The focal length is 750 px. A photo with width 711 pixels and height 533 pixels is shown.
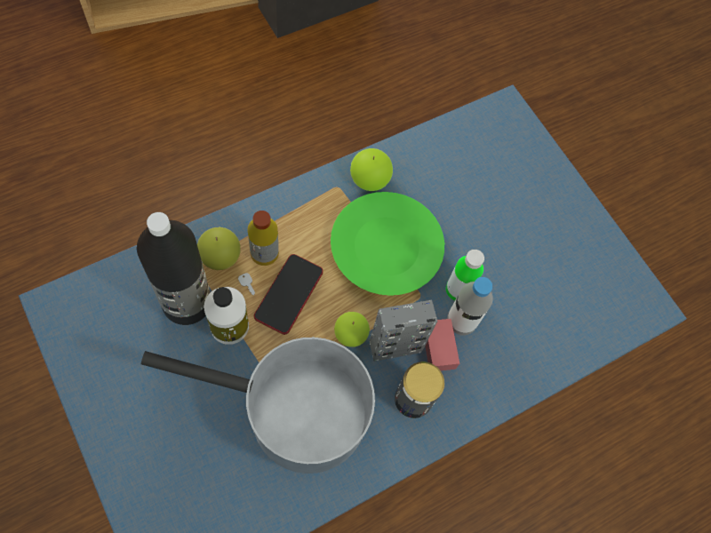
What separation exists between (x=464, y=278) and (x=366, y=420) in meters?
0.292

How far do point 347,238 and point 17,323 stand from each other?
113.8cm

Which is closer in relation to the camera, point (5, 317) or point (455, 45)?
point (5, 317)

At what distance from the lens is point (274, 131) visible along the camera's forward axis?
2.360 metres

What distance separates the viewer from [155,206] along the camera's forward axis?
2.222 m

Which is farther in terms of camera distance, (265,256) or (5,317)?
(5,317)

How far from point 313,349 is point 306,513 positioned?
0.860ft

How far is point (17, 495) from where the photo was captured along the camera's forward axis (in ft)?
6.126

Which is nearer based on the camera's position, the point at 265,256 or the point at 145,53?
the point at 265,256

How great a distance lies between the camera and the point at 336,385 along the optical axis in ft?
4.221

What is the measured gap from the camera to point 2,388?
197.1 cm

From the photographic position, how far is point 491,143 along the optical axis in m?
1.519

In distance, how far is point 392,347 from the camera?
1.258 meters

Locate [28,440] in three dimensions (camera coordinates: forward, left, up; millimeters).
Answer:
(1923, 841, -447)

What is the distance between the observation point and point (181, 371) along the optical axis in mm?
1147

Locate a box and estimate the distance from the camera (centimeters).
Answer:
(402, 330), 117.8 centimeters

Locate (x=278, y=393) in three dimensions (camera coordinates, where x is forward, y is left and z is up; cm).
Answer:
(127.3, 13.1, -21.7)

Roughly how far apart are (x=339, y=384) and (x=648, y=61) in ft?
6.241

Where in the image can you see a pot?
(298, 401)

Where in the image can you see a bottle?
(465, 273)
